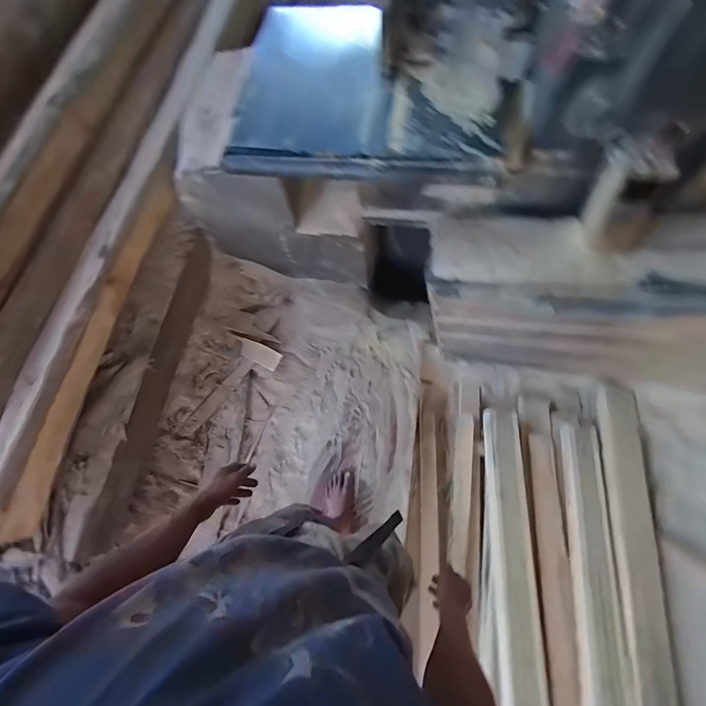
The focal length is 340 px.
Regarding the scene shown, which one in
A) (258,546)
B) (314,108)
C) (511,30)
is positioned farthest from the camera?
(511,30)

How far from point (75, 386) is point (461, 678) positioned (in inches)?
47.28

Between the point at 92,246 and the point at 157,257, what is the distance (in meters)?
0.198

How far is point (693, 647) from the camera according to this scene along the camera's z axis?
1.120 meters

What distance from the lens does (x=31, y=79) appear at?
111.3cm

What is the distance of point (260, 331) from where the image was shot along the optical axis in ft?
5.212

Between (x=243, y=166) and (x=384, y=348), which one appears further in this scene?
(x=384, y=348)

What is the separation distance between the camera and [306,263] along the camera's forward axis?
155.0cm

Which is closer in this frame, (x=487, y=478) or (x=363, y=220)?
(x=363, y=220)

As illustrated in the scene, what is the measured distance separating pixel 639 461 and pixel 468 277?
3.535ft

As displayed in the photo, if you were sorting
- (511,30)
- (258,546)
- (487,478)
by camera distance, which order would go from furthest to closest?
(487,478)
(511,30)
(258,546)

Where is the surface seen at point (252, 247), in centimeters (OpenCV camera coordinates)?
(-45.7, -48.0, 154.3)

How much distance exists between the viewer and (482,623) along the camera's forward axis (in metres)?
1.216

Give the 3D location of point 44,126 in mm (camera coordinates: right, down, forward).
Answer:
(-966, -710, 1061)

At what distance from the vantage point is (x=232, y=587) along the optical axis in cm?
30.1

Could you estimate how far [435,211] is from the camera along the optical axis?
116.4cm

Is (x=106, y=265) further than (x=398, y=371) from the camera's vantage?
No

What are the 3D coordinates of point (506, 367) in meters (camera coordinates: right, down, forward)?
(0.716, 0.068, 1.576)

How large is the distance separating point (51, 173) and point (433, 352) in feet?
5.151

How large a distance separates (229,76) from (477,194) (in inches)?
37.28

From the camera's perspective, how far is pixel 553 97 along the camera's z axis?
81.0 cm

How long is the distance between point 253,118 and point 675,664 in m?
2.247

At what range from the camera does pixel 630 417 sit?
4.544ft
